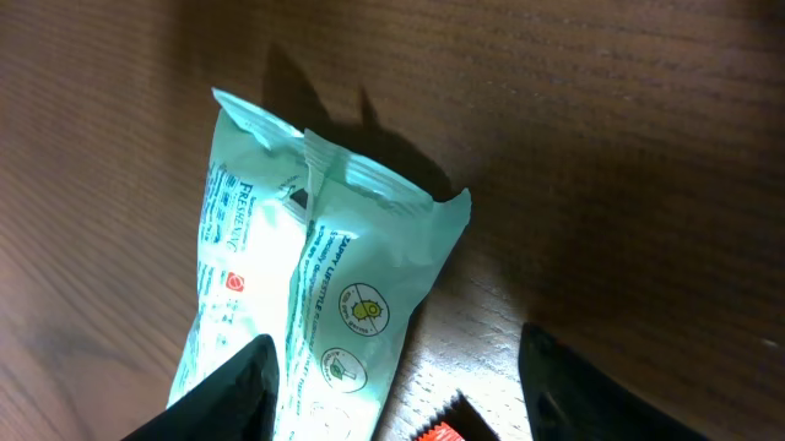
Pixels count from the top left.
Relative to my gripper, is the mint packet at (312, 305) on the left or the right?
left
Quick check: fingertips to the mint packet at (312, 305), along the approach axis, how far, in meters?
0.006
